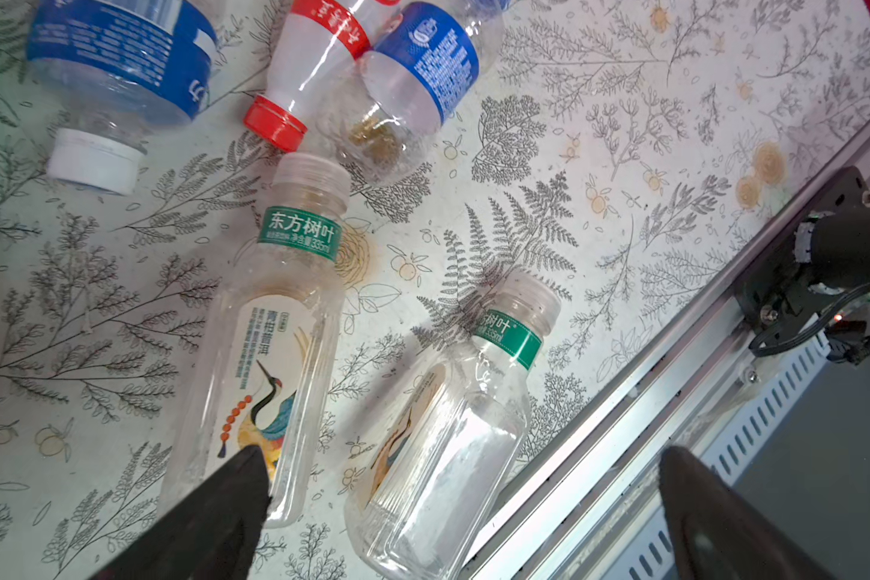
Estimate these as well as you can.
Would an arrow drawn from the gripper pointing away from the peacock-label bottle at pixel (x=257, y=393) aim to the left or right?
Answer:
Right.
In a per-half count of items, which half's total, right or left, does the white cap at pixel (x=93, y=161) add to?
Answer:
Left.
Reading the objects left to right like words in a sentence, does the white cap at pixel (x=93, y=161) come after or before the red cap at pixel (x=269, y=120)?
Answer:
Before.
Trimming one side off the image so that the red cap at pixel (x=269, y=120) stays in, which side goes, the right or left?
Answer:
Right.
